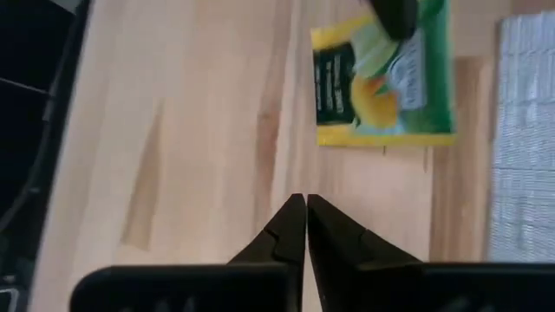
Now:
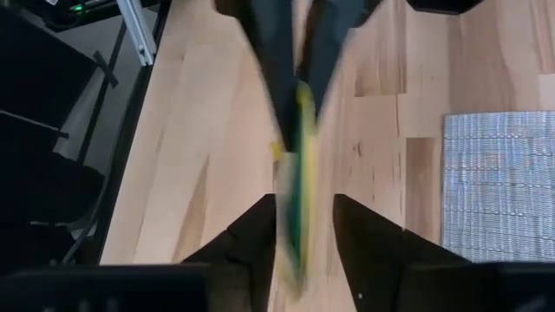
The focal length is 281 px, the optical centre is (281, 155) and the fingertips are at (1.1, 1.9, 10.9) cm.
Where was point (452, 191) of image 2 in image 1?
[510, 138]
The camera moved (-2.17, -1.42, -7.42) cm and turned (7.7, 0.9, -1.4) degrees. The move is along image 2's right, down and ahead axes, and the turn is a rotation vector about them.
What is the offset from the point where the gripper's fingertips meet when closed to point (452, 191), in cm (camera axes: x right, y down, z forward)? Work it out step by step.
Match in image 1: (510, 138)
Lens distortion: small
Without the rotation = (510, 138) rotated by (-7.7, -0.9, 1.4) degrees = (503, 181)
Shift in x = 503 - 452 = 51 px
Pixels from centre = 503 - 281 = 222 px
Depth = (focal length × move right - pixels from centre × move ahead) / shift = (281 × (-2.17) - 222 × (-7.42)) / 51 = (-609.77 - (-1647.24)) / 51 = 1037.47 / 51 = 20.3 cm
Right of the camera = (x - centre x) × depth / focal length = (452 - 281) × 20.3 / 281 = 12.4 cm
Down from the camera = (y - centre y) × depth / focal length = (191 - 155) × 20.3 / 281 = 2.6 cm
From the fingertips = (right, down, depth) - fingertips = (12.4, 2.6, 20.3) - (1.1, 1.9, 10.9) = (11.3, 0.7, 9.4) cm
Would the fingertips close on that exact spot? no
